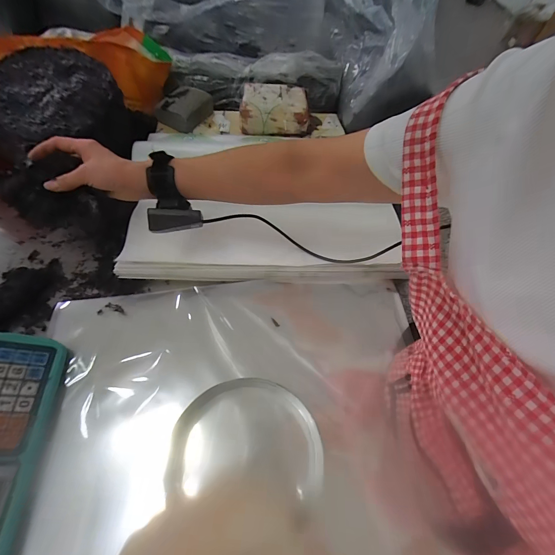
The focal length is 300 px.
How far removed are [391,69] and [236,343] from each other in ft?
1.970

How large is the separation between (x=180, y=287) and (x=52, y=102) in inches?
13.69

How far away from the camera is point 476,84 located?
0.213 m

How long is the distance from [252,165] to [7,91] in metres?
0.441

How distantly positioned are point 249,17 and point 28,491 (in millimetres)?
1085

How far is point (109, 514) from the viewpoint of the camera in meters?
0.351

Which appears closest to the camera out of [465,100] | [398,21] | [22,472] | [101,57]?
[465,100]

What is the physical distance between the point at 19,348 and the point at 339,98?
78.6 cm

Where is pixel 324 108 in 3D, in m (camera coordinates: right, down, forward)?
(0.118, -0.425, 0.758)

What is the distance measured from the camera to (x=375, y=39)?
731 millimetres

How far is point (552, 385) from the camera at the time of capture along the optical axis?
177mm

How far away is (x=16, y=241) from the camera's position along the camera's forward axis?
51.4 centimetres

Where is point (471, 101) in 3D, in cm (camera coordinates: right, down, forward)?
(13.4, -12.2, 20.9)

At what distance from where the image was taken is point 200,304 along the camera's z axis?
473 mm

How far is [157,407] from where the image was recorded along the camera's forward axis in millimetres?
422

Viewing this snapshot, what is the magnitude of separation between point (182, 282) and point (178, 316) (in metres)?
0.054

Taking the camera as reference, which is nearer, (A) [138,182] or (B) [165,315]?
(A) [138,182]

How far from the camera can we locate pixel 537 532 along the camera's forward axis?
196mm

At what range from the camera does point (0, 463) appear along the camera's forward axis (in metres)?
0.320

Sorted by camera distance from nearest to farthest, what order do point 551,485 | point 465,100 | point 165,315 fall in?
point 551,485 < point 465,100 < point 165,315

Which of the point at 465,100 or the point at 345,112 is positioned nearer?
the point at 465,100

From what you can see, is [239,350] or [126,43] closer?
[239,350]

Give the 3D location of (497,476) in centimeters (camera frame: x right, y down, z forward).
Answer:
(15.7, 14.2, 21.5)
